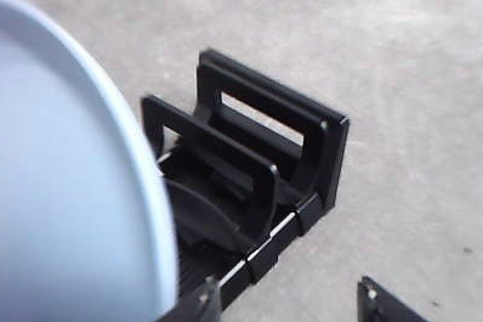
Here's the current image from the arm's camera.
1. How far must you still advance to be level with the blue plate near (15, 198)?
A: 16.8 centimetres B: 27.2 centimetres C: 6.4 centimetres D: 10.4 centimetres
D
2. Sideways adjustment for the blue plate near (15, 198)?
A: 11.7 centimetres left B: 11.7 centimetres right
A
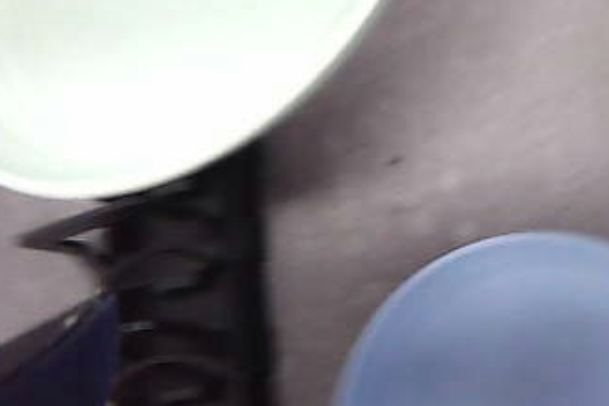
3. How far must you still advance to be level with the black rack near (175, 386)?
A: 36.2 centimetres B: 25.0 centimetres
B
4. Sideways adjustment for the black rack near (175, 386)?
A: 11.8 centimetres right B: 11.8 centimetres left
B
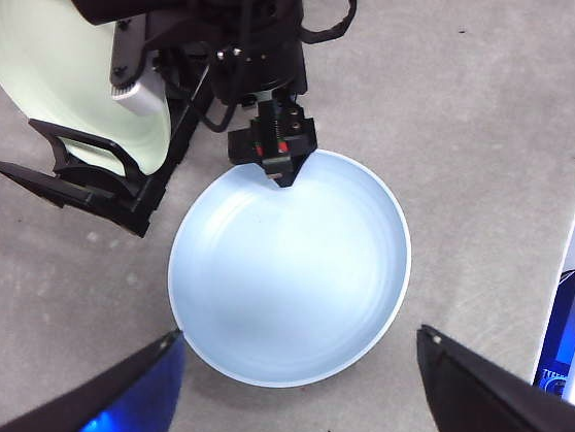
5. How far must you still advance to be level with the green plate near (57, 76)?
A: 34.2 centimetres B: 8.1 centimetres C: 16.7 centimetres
A
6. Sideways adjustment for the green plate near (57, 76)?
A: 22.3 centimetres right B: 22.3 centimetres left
B
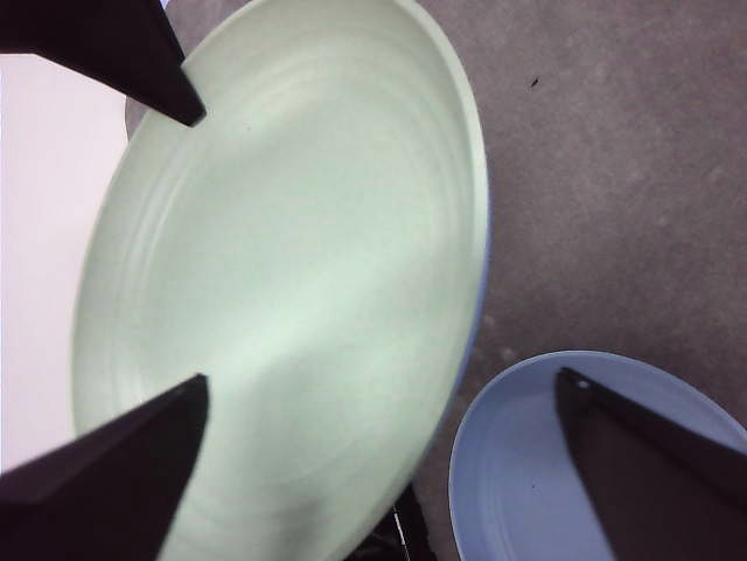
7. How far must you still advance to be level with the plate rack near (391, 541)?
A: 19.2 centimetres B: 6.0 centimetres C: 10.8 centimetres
A
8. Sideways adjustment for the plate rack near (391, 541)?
0.7 centimetres right.
